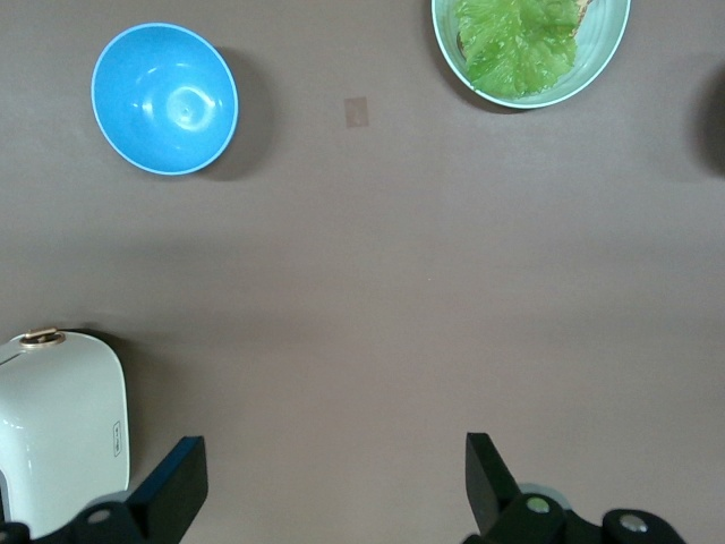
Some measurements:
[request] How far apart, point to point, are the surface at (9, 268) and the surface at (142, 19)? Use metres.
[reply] 0.311 m
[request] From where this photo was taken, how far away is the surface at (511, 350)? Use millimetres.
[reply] 533 mm
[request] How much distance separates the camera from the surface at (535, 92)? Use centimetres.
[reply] 44.2 cm
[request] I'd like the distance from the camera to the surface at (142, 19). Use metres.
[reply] 0.445 m
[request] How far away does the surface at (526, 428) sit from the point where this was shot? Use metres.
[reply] 0.557 m
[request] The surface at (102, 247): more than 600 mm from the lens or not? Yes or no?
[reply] no
